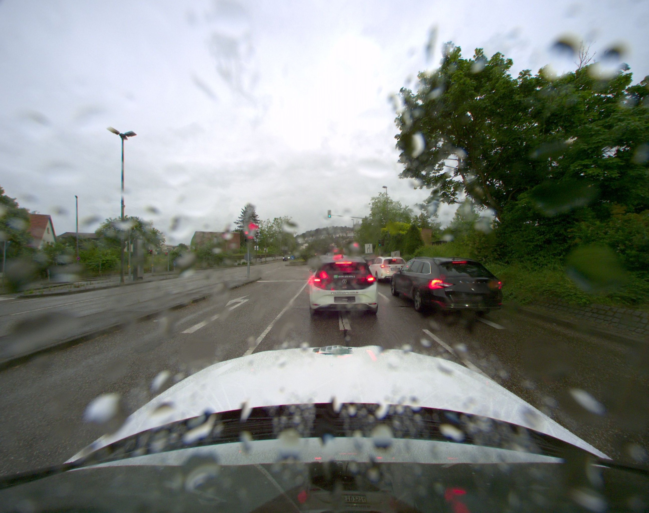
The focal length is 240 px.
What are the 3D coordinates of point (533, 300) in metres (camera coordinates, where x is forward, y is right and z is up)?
(6.87, 5.78, -1.28)

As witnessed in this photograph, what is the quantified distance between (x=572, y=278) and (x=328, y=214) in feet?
80.2

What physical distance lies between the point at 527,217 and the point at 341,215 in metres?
21.7

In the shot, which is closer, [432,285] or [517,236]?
[432,285]

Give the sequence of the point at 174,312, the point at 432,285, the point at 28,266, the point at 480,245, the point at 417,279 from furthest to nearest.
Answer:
1. the point at 28,266
2. the point at 480,245
3. the point at 174,312
4. the point at 417,279
5. the point at 432,285

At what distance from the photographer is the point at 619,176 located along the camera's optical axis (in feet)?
22.6

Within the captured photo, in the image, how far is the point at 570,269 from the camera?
263 inches

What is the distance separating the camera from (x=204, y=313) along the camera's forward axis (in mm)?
6676

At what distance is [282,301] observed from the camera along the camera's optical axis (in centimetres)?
827

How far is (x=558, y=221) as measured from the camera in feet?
26.7

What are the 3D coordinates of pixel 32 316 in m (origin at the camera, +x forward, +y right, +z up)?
(6.92, -8.44, -1.72)

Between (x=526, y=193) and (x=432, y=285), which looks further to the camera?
(x=526, y=193)

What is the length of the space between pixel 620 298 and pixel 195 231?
83.0 meters

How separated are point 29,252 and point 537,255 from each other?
170 feet

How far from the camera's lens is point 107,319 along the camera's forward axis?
5.58 m

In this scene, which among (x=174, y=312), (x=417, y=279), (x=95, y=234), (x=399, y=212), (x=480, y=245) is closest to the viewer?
(x=417, y=279)

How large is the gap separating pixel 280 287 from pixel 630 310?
1085 centimetres

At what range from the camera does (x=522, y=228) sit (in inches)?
350

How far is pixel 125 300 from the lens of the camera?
941 centimetres

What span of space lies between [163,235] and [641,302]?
8925cm

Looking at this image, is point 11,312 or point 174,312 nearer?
point 174,312

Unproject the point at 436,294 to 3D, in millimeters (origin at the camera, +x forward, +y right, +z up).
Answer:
(5556, 2466, -899)

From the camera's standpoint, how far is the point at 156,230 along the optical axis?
229 ft
